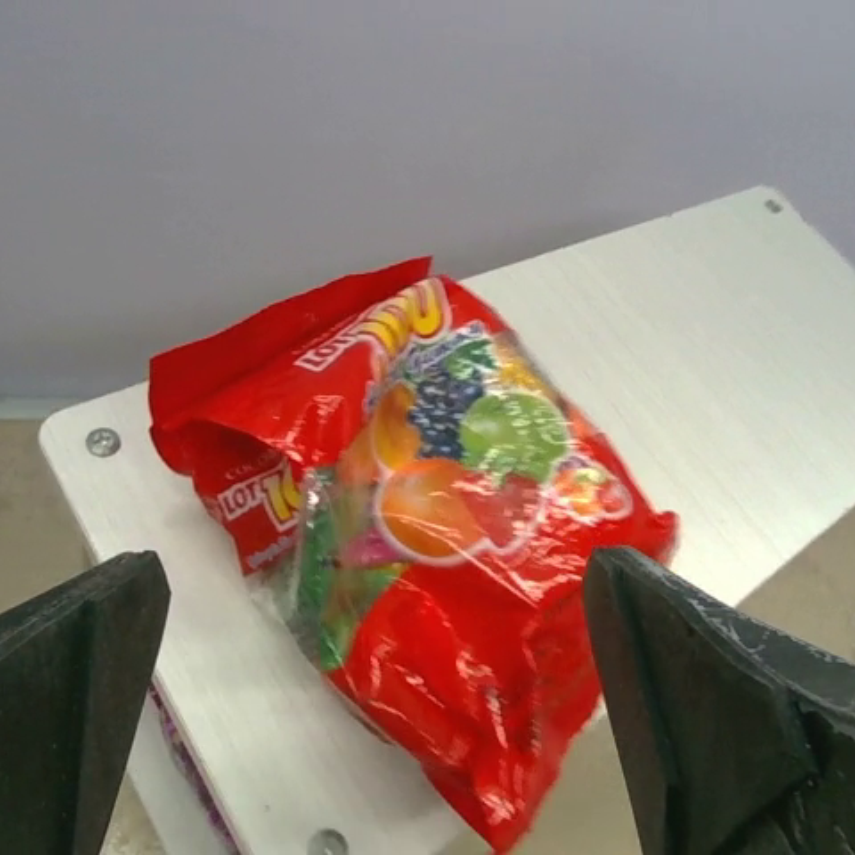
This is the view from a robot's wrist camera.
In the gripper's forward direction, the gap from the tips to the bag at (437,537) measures 5cm.
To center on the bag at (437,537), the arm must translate right.
